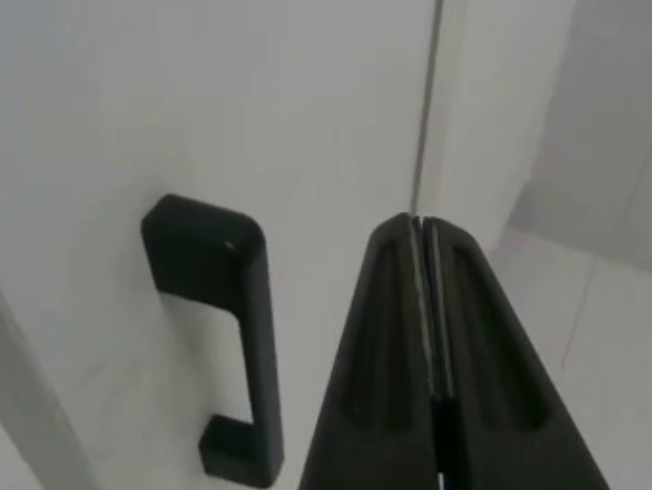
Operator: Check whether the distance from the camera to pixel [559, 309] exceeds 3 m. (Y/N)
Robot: N
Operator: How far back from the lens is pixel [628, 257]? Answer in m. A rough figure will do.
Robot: 1.06
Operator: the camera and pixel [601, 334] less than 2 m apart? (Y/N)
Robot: Y
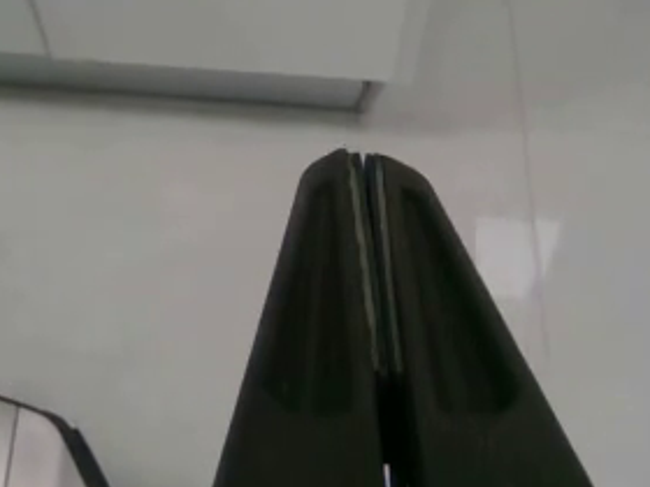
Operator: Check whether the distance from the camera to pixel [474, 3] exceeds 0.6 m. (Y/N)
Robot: Y
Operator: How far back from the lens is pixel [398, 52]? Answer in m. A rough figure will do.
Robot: 0.84
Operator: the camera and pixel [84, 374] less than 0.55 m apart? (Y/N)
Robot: N
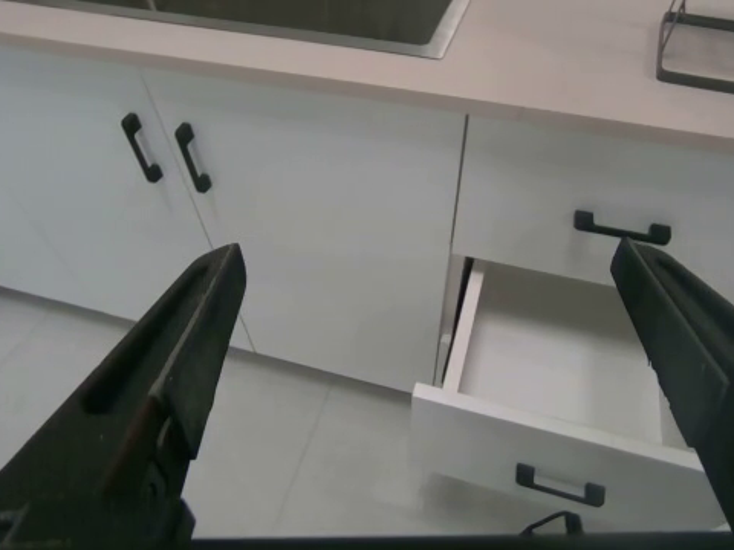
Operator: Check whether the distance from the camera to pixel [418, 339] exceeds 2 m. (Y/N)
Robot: N
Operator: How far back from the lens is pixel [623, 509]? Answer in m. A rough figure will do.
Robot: 0.61
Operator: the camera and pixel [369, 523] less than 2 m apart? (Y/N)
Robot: Y
